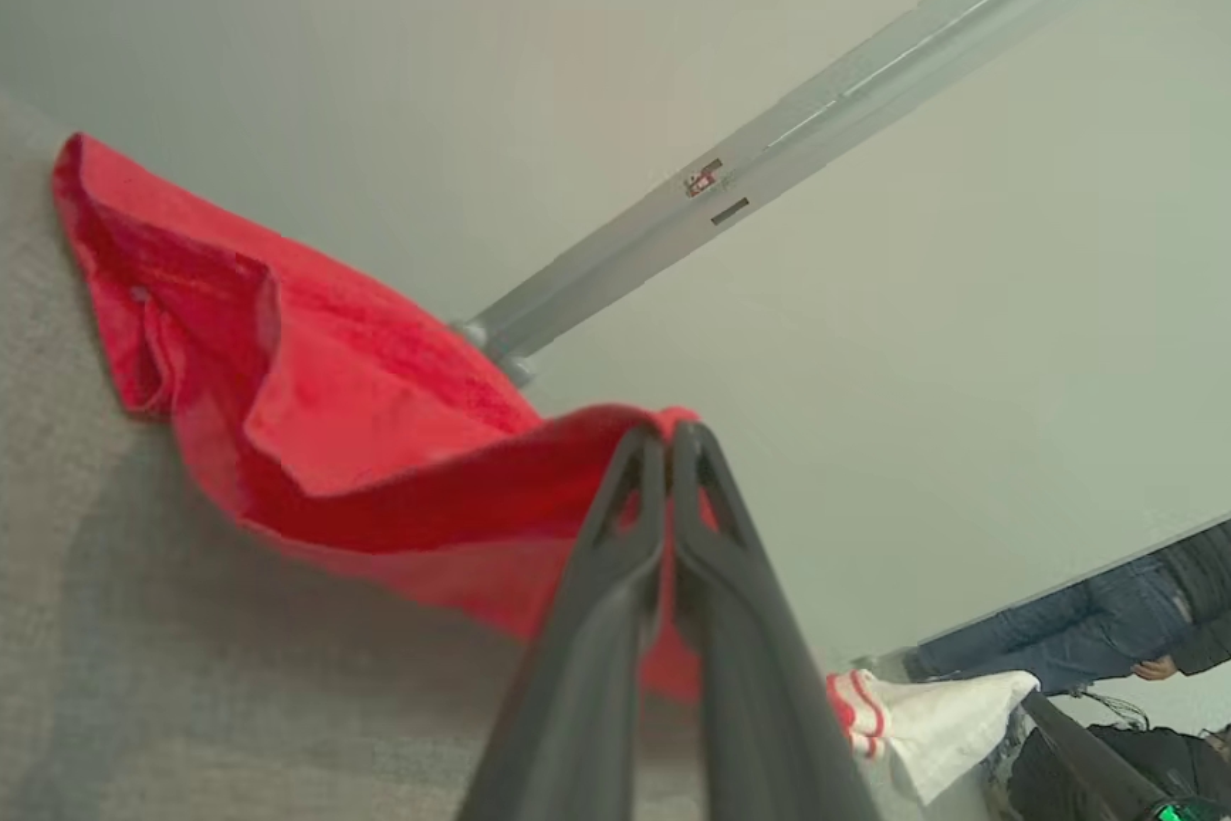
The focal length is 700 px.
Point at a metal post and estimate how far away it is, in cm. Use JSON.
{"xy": [937, 41], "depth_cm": 52.9}
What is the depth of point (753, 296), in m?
0.68
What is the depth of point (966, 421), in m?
0.86
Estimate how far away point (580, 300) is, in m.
0.65
